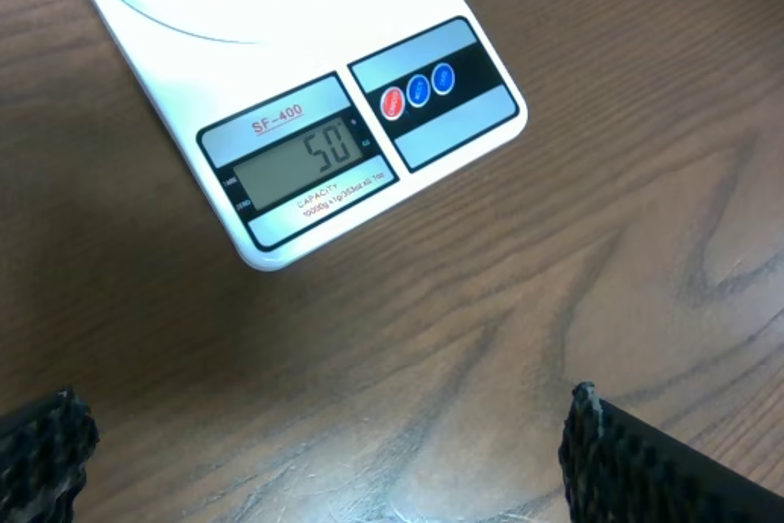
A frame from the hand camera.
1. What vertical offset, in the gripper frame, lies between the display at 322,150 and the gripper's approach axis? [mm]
Up: 20 millimetres.
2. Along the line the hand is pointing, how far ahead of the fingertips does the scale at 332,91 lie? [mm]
148 millimetres.
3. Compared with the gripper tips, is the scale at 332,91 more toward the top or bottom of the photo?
Top.
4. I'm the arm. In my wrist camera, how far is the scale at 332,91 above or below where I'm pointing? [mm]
Up: 41 millimetres.
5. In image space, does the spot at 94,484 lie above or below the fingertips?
Below.
